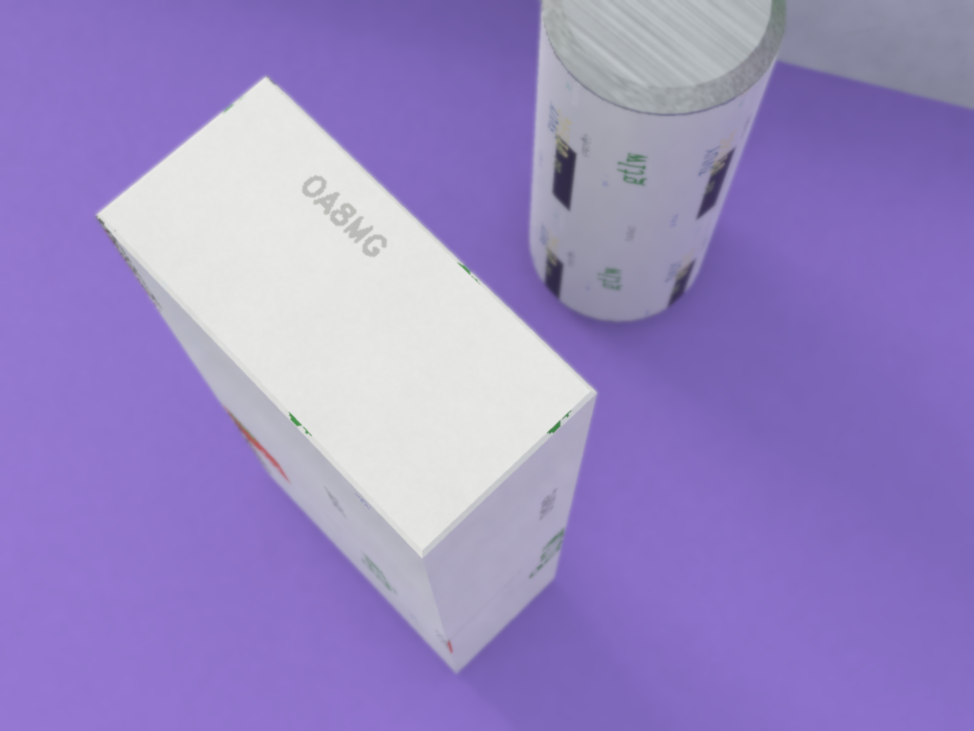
The picture puts the box at pixel (363, 365) at a depth of 216mm.
The distance between the lens and the can at pixel (640, 142) is 296mm.
In this image, the depth of point (360, 240) is roughly 223mm.
